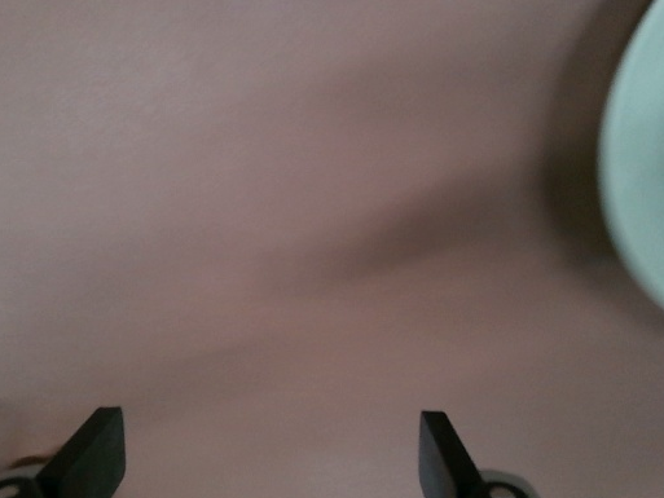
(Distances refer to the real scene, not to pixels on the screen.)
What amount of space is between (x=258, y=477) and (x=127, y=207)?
0.661ft

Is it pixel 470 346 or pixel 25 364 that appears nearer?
pixel 470 346

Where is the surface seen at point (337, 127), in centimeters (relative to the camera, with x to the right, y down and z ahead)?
(0.2, -6.4, 26.1)

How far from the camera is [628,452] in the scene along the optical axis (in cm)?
31.2

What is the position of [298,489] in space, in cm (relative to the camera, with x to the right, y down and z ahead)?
(-2.3, 16.4, 34.2)

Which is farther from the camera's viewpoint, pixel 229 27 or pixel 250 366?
pixel 250 366

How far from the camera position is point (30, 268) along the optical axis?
0.301m

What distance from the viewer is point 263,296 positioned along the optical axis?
0.297 meters

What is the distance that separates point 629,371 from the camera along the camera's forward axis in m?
0.296

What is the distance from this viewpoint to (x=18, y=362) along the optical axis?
325 mm

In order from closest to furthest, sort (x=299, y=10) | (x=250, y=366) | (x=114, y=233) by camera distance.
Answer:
(x=299, y=10)
(x=114, y=233)
(x=250, y=366)

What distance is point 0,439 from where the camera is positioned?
34.9 cm

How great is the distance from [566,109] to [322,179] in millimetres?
126

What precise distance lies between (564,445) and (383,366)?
4.83 inches

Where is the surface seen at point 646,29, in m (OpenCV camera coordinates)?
(0.138, -0.097, 0.224)

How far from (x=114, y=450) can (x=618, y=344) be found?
27.0 cm

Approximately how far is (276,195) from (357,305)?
8.0cm

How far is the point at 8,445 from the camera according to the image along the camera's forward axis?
0.350 metres

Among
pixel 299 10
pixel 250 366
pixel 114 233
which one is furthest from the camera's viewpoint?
pixel 250 366

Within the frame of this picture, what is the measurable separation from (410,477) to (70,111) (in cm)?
30.5

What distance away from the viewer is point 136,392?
0.327 meters

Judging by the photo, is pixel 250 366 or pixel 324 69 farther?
pixel 250 366

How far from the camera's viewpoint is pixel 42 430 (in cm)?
34.3
